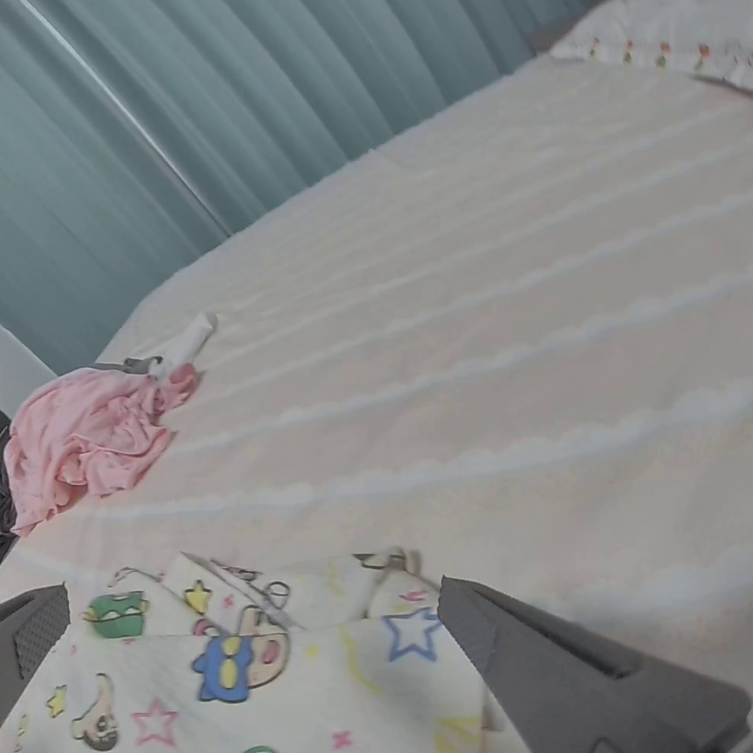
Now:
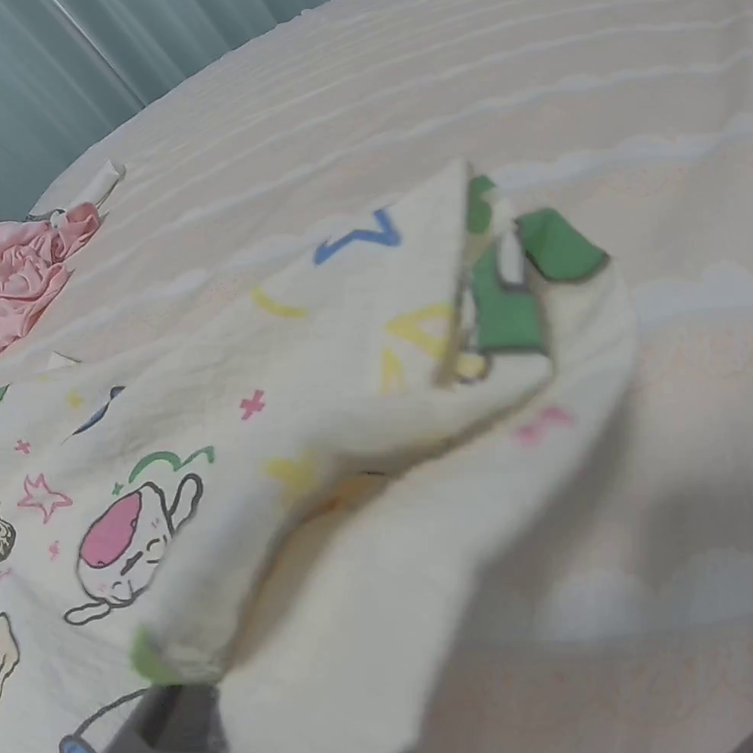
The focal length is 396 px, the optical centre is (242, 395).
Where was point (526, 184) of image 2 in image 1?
[592, 452]
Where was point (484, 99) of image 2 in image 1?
[559, 330]
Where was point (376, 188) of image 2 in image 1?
[466, 438]
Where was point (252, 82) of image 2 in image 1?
[334, 244]
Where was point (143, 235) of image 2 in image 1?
[246, 419]
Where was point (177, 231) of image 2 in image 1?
[281, 430]
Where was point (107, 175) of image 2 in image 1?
[201, 328]
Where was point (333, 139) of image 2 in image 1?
[422, 357]
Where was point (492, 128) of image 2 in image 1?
[566, 374]
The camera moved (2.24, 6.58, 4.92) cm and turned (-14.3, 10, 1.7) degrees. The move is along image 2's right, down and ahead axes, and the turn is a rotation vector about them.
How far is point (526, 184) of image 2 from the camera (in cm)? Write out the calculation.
In image 1: (592, 452)
Lens distortion: too large to triangulate
Depth by eye ~ 12.4 cm
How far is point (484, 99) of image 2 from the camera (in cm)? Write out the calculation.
In image 1: (559, 330)
Lens distortion: too large to triangulate
Depth by eye ~ 16.6 cm
